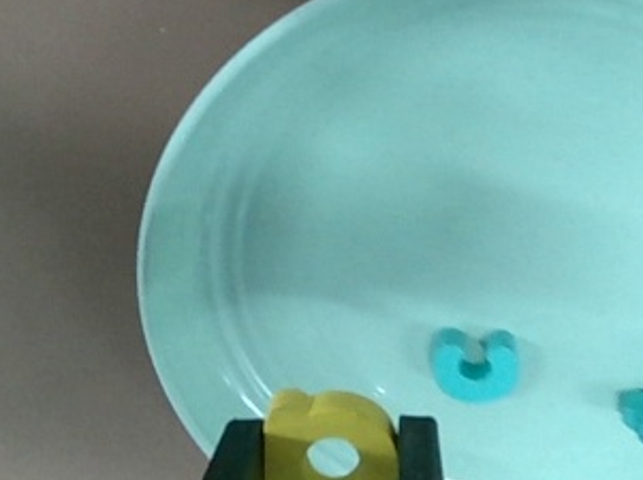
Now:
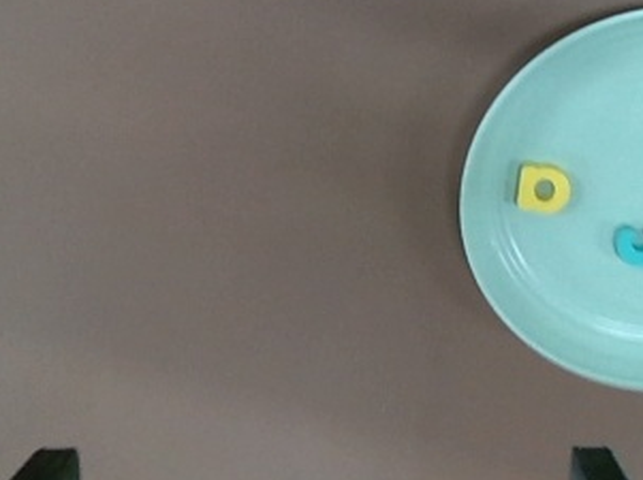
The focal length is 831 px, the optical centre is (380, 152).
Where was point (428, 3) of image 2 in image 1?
out of view
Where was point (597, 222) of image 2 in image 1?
[404, 324]
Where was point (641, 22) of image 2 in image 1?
out of view
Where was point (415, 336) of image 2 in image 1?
[121, 469]
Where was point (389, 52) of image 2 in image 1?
[19, 5]
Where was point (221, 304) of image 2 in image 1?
out of view
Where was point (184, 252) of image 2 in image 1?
out of view
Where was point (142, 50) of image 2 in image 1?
out of view
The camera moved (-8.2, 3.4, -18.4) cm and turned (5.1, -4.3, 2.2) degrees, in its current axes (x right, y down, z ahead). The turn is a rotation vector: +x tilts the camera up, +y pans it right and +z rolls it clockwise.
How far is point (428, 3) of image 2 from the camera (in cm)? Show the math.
Same point in image 1: out of view, so can't triangulate
Estimated depth ≈ 39.3 cm
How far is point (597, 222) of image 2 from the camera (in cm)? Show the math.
Same point in image 1: (404, 324)
Lens distortion: small
Without the rotation = (404, 324) rotated by (-5.1, 4.3, -2.2) degrees = (476, 402)
Parallax in y = 402 - 222 = 180 px
Pixels from centre = 402 - 152 = 250 px
Depth = (focal length * move down - pixels from centre * move ahead) / parallax = (831 * 3.4 - 250 * (-18.4)) / 180 = (2825.4 - (-4600)) / 180 = 7425.4 / 180 = 41.3 cm
